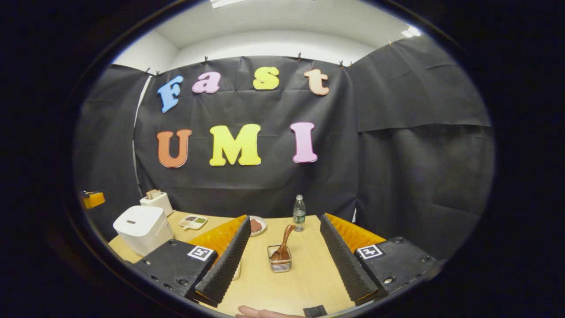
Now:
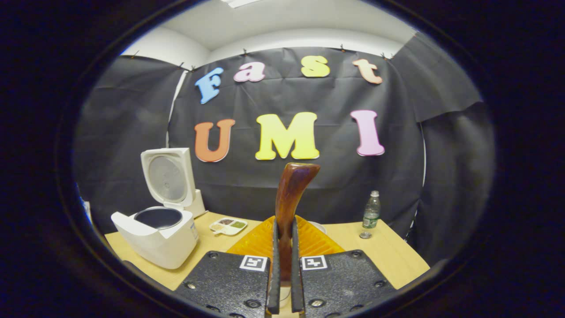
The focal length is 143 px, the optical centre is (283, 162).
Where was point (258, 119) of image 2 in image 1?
[211, 130]
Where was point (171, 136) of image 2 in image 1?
[136, 143]
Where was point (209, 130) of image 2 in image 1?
[169, 138]
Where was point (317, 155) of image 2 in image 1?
[259, 162]
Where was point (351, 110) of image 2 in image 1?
[292, 122]
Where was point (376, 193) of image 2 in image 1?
[300, 197]
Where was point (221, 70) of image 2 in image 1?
[182, 79]
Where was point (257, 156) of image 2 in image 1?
[210, 162]
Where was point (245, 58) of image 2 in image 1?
[205, 66]
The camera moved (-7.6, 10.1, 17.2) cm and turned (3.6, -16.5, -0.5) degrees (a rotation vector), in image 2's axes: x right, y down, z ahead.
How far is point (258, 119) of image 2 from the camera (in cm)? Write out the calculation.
In image 1: (211, 130)
Lens distortion: too large to triangulate
Estimated depth ≈ 84.2 cm
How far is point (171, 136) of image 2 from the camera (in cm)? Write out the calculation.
In image 1: (136, 143)
Lens distortion: too large to triangulate
Estimated depth ≈ 79.6 cm
